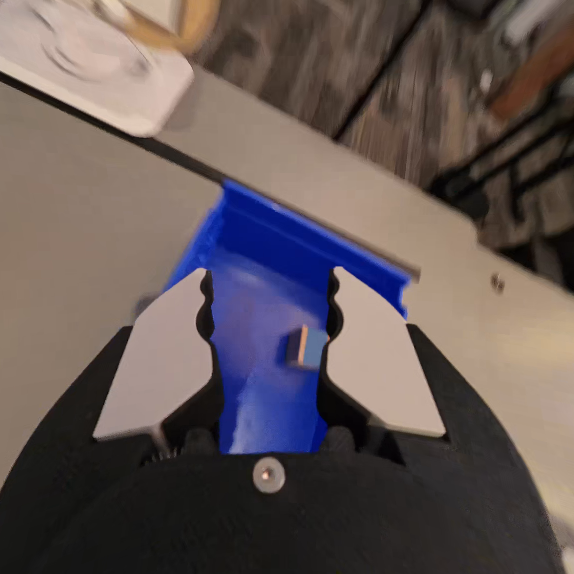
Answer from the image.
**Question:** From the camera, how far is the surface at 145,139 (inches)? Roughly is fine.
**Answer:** 13 in

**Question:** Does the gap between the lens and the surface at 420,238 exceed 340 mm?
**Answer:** Yes

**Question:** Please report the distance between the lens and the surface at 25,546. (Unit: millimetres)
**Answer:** 43 mm

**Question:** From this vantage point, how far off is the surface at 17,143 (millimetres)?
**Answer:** 280 mm

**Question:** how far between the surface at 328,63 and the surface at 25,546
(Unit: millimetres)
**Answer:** 2268 mm

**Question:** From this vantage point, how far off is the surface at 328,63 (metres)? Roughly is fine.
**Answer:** 1.74 m

